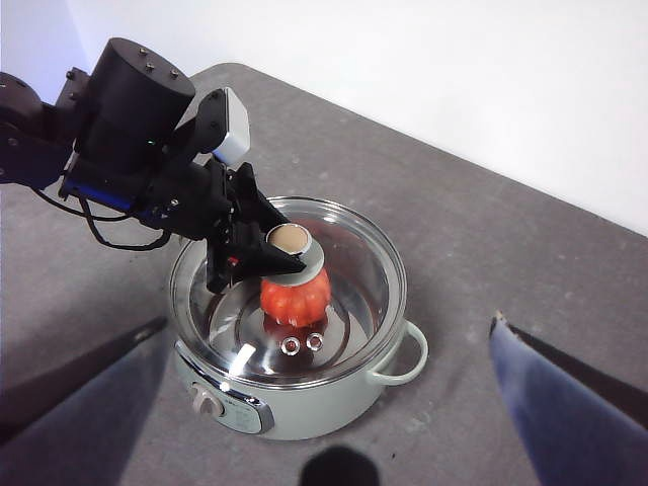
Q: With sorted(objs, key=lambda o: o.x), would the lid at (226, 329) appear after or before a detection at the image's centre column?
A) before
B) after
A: A
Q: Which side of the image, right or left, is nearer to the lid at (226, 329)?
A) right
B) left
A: B
